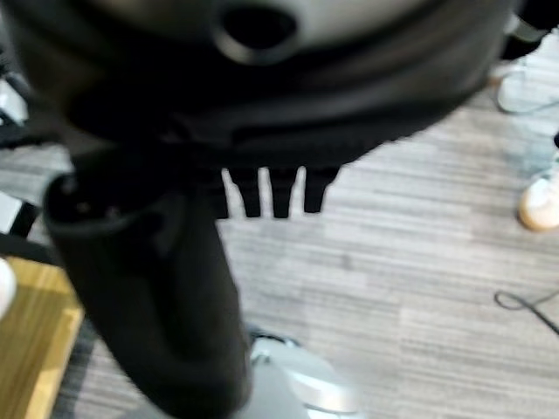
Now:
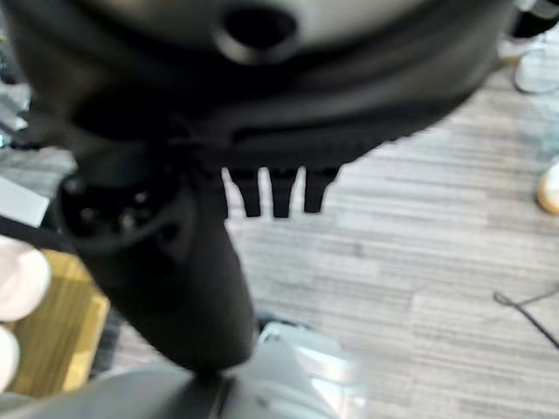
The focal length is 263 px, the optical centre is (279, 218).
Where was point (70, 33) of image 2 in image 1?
on the gripper
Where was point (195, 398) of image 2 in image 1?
out of view
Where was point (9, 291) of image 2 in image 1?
out of view
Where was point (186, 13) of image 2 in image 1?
on the gripper
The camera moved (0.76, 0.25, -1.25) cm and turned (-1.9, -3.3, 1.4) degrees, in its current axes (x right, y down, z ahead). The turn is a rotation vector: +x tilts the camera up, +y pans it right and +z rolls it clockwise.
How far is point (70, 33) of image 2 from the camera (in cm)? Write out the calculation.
Match in image 1: it moves with the camera, so can't triangulate
Depth by eye: about 3.8 cm
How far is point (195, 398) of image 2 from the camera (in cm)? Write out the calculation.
Match in image 1: out of view, so can't triangulate
Depth by eye: about 8.1 cm
